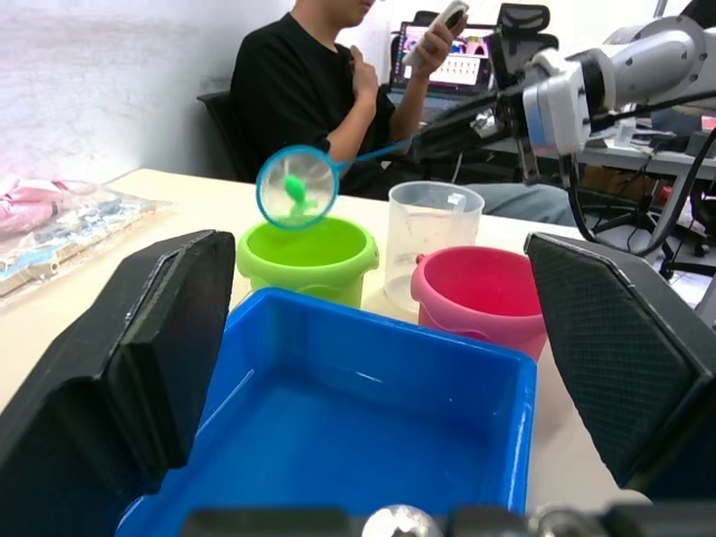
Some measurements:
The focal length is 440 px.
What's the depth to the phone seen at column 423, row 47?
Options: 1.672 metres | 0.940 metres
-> 0.940 metres
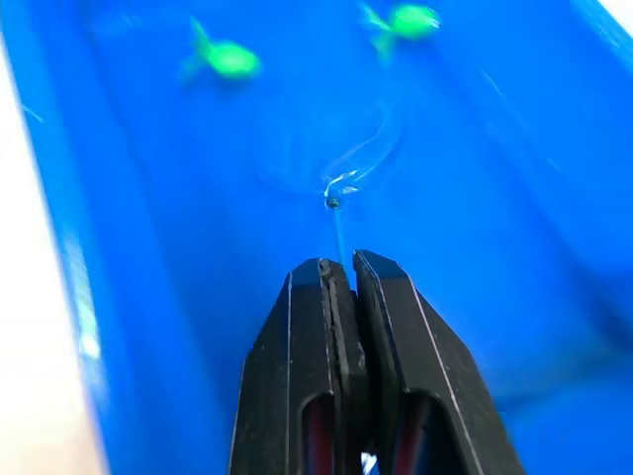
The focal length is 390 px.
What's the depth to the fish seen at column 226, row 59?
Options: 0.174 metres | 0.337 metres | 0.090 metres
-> 0.174 metres
